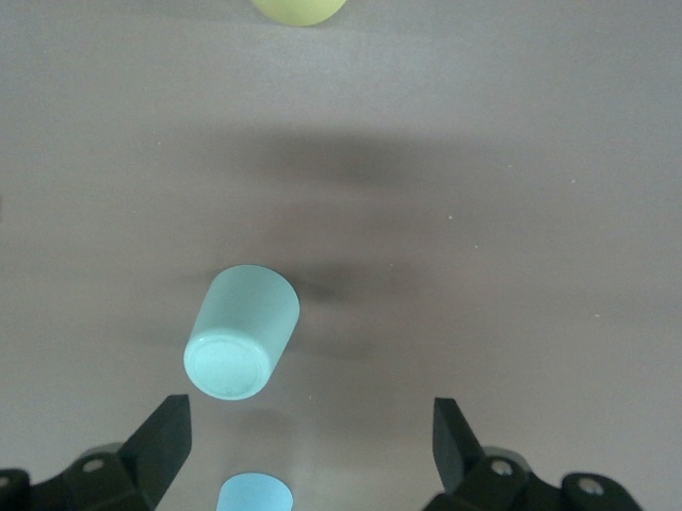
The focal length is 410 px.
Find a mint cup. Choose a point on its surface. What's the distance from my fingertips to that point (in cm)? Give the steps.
Where the fingertips would meet: at (316, 407), depth ≈ 16.4 cm
Mint cup: at (249, 311), depth ≈ 27.6 cm
Ahead = object depth − fingertip depth = 27.6 − 16.4 = 11.2 cm
Right of the fingertips ≈ -5.2 cm
Down from the fingertips ≈ -2.3 cm
Total distance = √(ahead² + right² + down²) = √(11.2² + (-5.2)² + (-2.3)²) = 12.6 cm
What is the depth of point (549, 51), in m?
0.27
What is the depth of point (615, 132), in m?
0.28
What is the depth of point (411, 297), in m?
0.33
